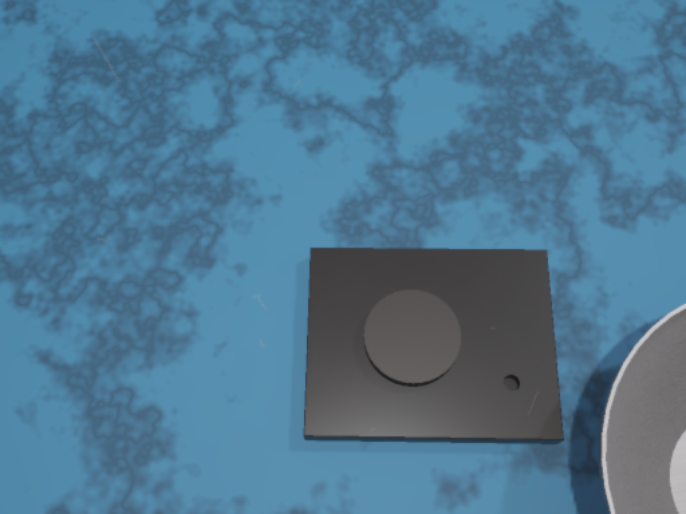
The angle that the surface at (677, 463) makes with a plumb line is 88°.
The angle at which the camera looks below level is 68°.
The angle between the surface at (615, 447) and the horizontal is 47°.
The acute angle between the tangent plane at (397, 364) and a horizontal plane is 0°.
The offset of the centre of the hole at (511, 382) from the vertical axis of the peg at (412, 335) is 4 centimeters.
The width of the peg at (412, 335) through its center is 4 centimeters.
